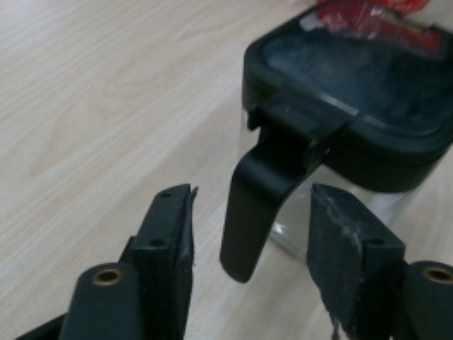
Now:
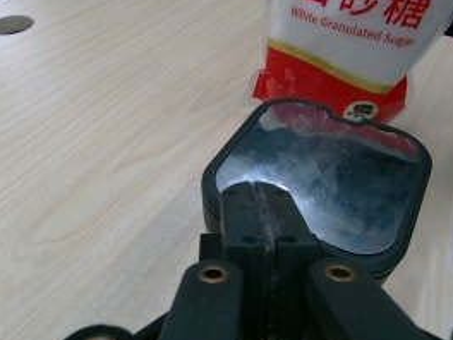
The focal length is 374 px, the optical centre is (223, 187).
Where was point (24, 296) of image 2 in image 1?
[119, 118]
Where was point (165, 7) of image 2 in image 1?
out of view
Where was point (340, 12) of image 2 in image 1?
out of view
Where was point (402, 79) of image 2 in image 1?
out of view
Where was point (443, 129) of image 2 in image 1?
out of view
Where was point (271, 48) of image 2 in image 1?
out of view
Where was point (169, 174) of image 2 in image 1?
[229, 42]
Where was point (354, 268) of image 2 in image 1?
on the gripper
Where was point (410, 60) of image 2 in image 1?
out of view
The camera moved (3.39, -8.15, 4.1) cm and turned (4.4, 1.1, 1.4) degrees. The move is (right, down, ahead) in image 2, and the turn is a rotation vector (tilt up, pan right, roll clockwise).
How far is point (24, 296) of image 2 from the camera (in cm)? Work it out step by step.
Same point in image 1: (119, 118)
Lens distortion: small
Without the rotation = (119, 118) rotated by (-4.4, -1.1, -1.4) degrees = (111, 150)
Parallax in y = 150 - 296 = -146 px
Pixels from centre = 150 - 187 = -37 px
Depth = (focal length * move down - pixels from centre * move ahead) / parallax = (374 * (-8.15) - (-37) * 4.1) / (-146) = (-3048.1 - (-151.7)) / (-146) = -2896.4 / (-146) = 19.8 cm
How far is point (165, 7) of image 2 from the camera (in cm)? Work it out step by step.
Same point in image 1: out of view, so can't triangulate
Depth: about 44.7 cm
